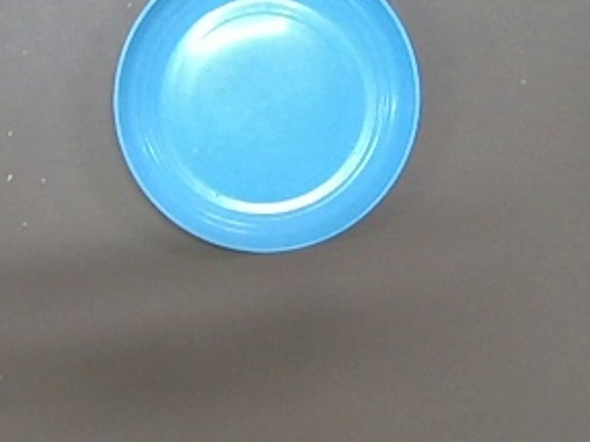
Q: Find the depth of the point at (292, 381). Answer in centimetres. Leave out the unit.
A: 57.8
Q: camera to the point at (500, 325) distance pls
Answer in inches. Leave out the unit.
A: 23.4
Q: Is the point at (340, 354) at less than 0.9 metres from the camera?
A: Yes.
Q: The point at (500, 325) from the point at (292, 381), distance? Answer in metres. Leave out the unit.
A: 0.152
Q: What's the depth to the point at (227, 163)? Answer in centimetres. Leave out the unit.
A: 53.6
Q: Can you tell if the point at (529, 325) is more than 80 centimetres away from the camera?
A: No.
